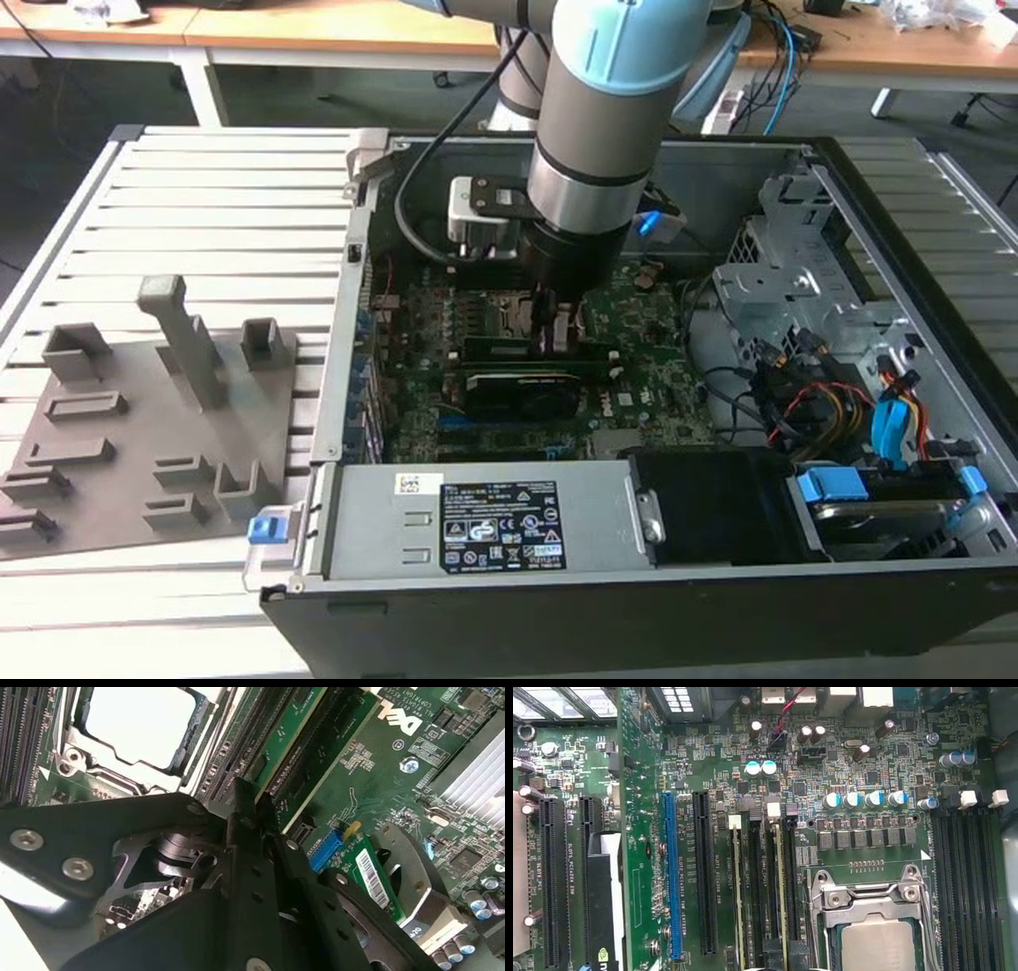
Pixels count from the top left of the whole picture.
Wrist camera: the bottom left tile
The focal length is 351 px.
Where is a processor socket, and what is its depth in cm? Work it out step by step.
Location: (147, 702)
Edges: (67, 689), (231, 717)
Apparent span = sqrt((231 - 67)^2 + (717 - 689)^2) = 166 px
Real span: about 7.6 cm
Distance from the camera = focal length * real span / apparent span = 351 * 7.6 / 166 = 16.1 cm
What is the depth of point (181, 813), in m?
0.114
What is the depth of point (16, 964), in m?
0.073
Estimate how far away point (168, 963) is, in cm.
6.7
